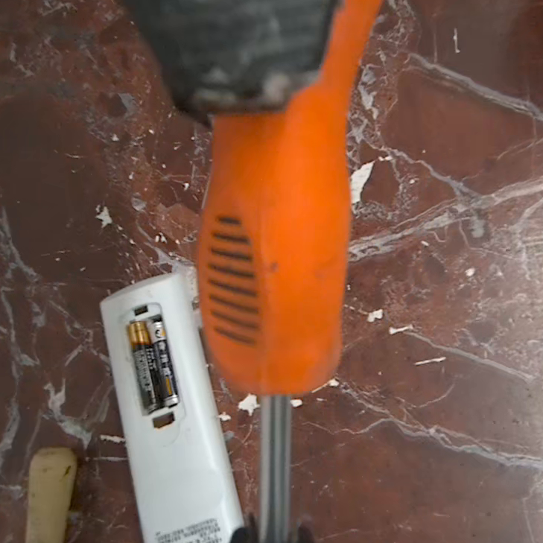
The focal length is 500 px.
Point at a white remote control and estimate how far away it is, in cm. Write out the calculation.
Location: (176, 505)
Edges: (134, 489), (232, 470)
Apparent size = √((232 - 134)² + (489 - 470)²) = 100 px
Real size ≈ 5.0 cm
Depth = focal length · real size / apparent size = 500 · 5.0 / 100 = 25.0 cm
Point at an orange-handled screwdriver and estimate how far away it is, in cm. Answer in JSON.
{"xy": [277, 258], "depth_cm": 6.1}
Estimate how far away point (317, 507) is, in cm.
25.4
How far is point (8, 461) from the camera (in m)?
0.285
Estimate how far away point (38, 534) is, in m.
0.252
